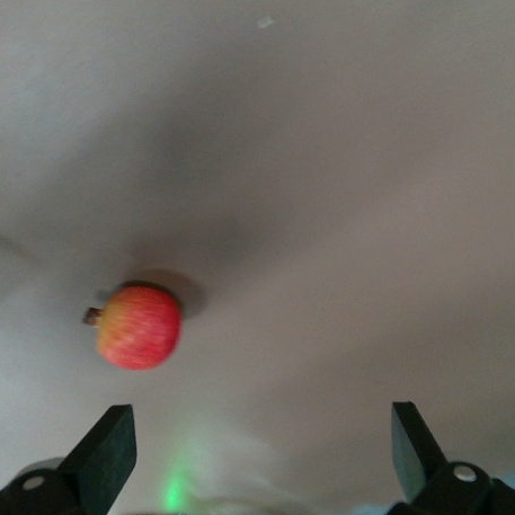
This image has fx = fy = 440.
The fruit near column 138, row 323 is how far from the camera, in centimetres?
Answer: Looks like 38.5cm.
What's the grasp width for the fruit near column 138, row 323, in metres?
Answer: Something like 0.079m.
